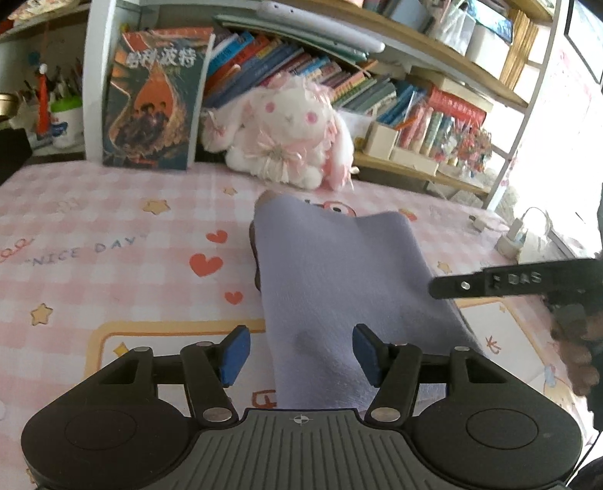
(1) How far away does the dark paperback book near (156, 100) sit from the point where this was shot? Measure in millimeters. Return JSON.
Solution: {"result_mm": 359}
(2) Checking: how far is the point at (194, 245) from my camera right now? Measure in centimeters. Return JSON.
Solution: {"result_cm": 29.7}
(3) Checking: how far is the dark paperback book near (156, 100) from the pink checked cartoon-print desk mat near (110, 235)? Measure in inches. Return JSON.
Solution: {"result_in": 8.9}
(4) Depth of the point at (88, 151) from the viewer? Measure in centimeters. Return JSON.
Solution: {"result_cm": 38.9}
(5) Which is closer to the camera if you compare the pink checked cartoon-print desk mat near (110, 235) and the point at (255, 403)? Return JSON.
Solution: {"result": "point at (255, 403)"}
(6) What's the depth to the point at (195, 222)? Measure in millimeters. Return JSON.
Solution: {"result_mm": 329}
